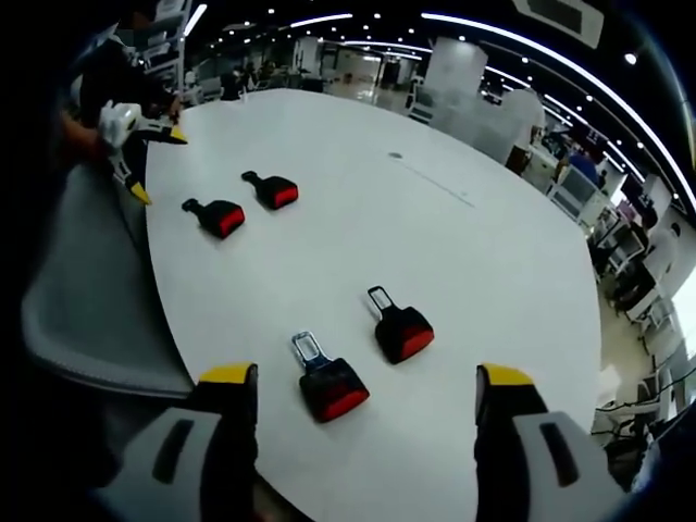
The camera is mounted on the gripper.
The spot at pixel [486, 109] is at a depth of 97.3 centimeters.
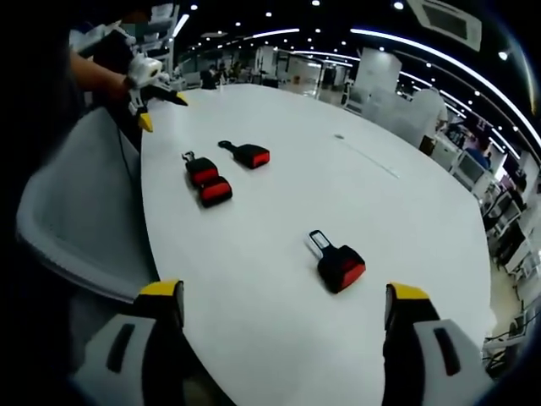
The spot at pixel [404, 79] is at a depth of 288.2 centimeters.
